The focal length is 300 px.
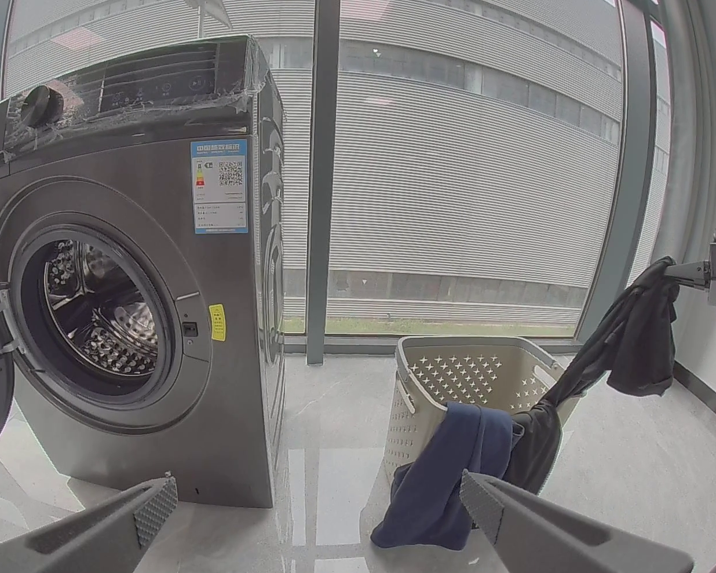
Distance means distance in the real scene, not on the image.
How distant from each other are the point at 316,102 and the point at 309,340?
0.827m

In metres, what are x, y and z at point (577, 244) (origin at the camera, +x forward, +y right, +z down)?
(1.376, 1.116, -0.241)

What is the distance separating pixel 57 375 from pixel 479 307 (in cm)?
152.6

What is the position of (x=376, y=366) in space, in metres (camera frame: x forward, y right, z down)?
(1.191, 0.078, 0.321)

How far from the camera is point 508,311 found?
1435 mm

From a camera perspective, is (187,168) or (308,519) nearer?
(187,168)

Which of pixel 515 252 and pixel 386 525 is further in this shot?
pixel 515 252

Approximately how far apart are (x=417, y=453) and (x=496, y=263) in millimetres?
1054

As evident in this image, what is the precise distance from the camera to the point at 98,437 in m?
0.415

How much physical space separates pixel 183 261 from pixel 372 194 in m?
0.909

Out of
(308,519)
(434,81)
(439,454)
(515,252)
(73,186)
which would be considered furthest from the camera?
(515,252)

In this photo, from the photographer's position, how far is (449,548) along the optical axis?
18.56 inches

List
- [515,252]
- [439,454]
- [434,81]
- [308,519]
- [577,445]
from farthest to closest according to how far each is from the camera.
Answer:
[515,252] → [434,81] → [577,445] → [308,519] → [439,454]

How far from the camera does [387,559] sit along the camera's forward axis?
1.535ft

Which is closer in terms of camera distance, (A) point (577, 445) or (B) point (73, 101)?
(B) point (73, 101)

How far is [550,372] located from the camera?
0.642 metres

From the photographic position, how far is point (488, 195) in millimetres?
1221

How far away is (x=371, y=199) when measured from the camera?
3.786 feet

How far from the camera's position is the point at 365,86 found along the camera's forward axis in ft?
3.323

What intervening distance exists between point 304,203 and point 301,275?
27.3 cm

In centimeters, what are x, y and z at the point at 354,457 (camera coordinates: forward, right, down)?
(73.5, 0.0, 46.1)

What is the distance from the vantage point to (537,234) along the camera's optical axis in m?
1.319

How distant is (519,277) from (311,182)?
41.27 inches
